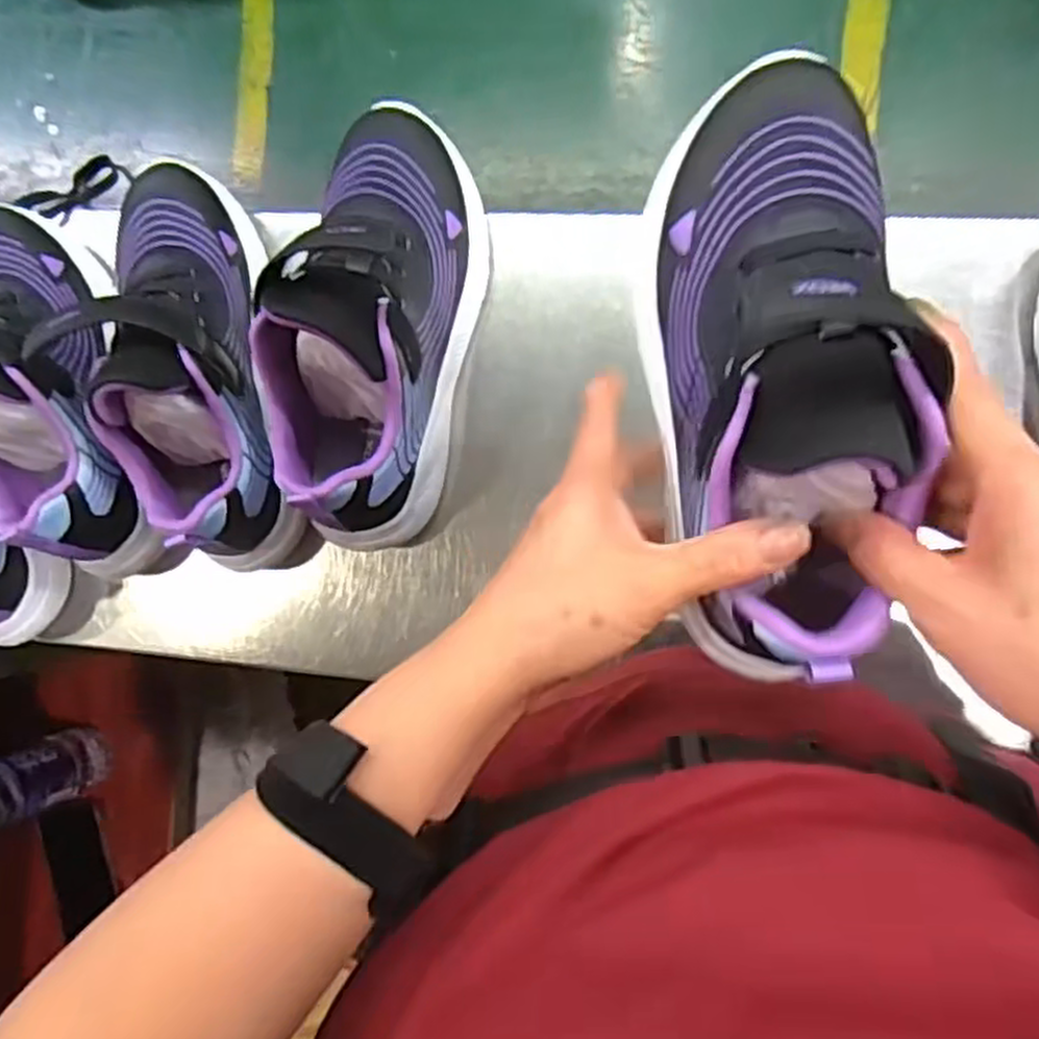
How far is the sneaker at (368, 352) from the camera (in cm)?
40.8
